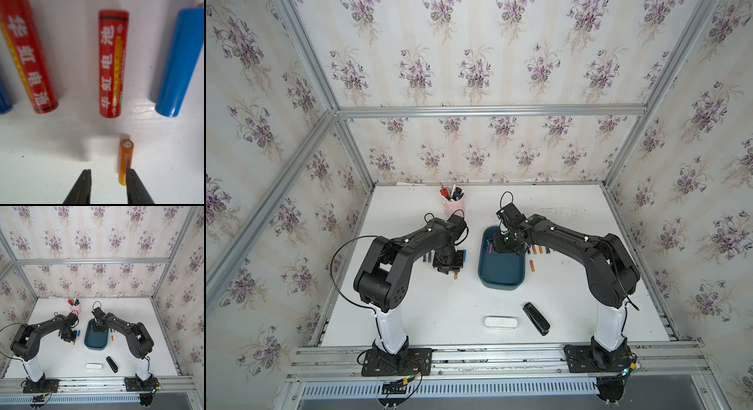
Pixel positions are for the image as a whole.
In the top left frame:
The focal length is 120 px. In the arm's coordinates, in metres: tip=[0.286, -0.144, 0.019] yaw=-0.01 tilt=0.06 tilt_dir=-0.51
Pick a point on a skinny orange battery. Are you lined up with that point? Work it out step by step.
Skinny orange battery: pixel (125, 158)
Going straight down, the gripper lands at: (109, 161)
Offset right in the picture ~ 0.012 m
Offset up in the picture ~ 0.013 m
Picture right, in the arm's axes = (cos(yaw), sin(yaw)) = (cos(-0.01), sin(-0.01)) = (1.000, -0.010)
Picture up, in the arm's axes = (-sin(yaw), cos(yaw)) = (0.010, 1.000)
Move = offset right * picture right + offset up * picture up = 0.012 * (1.000, -0.010) + 0.013 * (0.010, 1.000) = (0.012, 0.013) m
Target = tip + move = (0.286, -0.144) + (0.012, 0.013) = (0.298, -0.131) m
Length of the move = sqrt(0.012**2 + 0.013**2) = 0.018 m
Lined up (within 0.02 m)? 0.018 < 0.02, so yes
